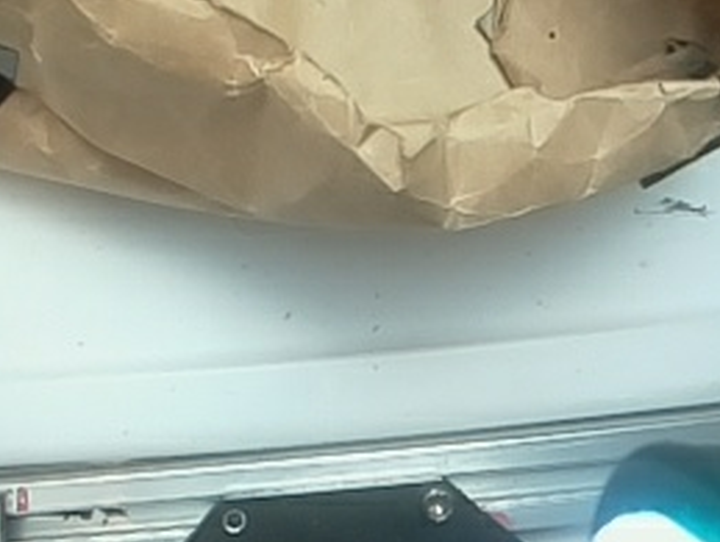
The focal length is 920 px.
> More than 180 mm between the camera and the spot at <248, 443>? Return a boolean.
true
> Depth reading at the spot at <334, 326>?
301 mm
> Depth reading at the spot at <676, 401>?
318 mm
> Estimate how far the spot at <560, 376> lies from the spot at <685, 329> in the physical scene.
45 mm
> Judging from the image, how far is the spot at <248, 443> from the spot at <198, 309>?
46 mm
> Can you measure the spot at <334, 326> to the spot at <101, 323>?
76 mm
